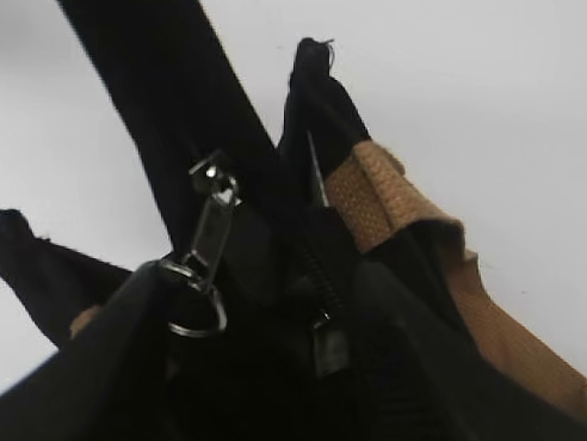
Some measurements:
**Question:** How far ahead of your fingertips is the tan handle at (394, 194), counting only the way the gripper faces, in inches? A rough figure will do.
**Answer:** 1 inch

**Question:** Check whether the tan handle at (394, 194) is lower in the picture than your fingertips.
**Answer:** no

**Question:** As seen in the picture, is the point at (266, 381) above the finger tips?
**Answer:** no

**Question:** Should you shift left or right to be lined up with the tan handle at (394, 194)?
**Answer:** right

